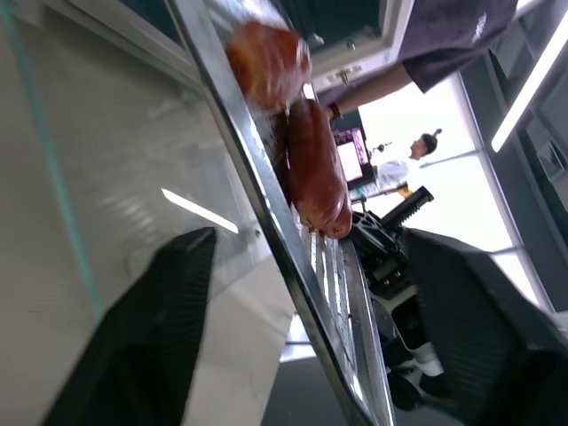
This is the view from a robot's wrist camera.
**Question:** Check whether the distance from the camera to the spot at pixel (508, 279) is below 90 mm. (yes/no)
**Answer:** yes

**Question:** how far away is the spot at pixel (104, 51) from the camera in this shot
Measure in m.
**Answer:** 0.191 m

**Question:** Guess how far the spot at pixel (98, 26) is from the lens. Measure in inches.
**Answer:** 7.5 in

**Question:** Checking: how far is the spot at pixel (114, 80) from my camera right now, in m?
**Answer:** 0.193 m

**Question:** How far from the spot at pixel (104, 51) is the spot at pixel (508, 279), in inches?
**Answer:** 8.5 in

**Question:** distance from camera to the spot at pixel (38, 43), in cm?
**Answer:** 15.3 cm

